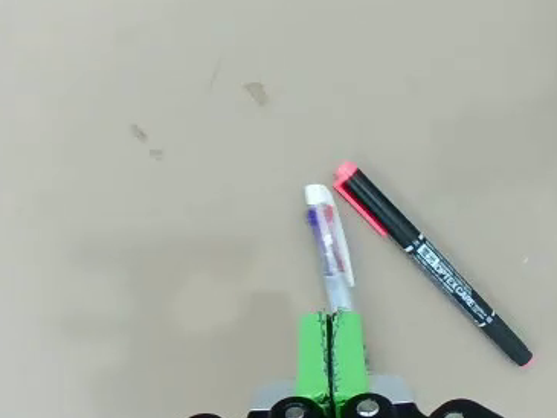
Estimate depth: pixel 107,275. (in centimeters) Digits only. 25.3
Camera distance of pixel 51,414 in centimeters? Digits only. 25.1
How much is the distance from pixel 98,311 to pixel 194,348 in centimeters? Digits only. 4.9
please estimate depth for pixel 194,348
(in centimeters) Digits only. 25.2
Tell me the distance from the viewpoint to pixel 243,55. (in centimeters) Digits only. 25.6
